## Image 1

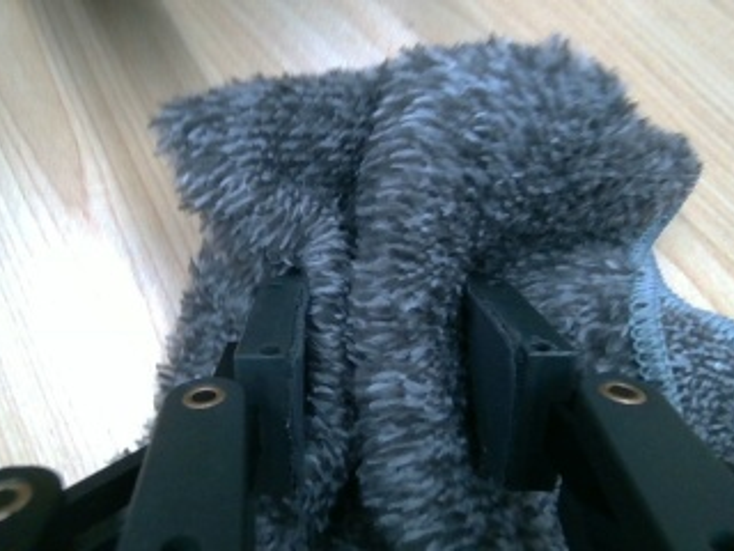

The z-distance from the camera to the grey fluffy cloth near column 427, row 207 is 0.088 m.
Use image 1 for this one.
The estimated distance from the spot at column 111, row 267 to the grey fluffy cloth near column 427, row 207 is 0.083 m.
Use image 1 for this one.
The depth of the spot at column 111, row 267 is 0.122 m.
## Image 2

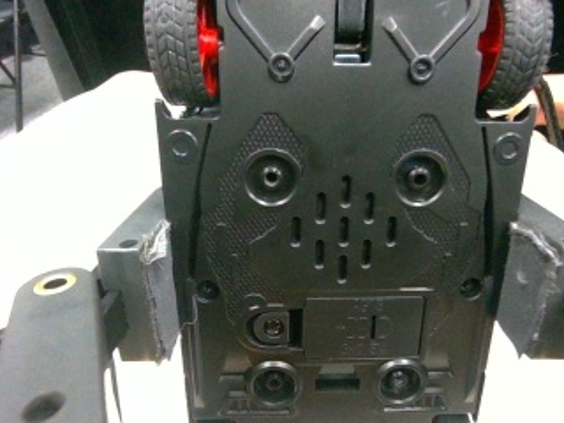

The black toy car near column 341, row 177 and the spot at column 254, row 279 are 0.029 m apart.
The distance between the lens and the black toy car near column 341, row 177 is 0.078 m.
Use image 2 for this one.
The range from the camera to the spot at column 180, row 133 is 0.078 m.
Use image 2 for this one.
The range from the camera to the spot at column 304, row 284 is 0.084 m.
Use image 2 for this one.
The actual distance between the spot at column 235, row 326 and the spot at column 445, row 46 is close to 0.073 m.
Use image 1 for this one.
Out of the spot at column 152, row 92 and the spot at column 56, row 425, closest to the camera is the spot at column 56, row 425.
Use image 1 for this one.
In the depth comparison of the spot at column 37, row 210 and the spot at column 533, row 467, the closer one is the spot at column 533, row 467.
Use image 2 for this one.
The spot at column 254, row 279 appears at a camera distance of 0.084 m.
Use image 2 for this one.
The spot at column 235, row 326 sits 0.087 m from the camera.
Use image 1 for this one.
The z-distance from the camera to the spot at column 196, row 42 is 0.150 m.
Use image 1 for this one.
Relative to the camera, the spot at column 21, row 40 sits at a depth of 0.144 m.
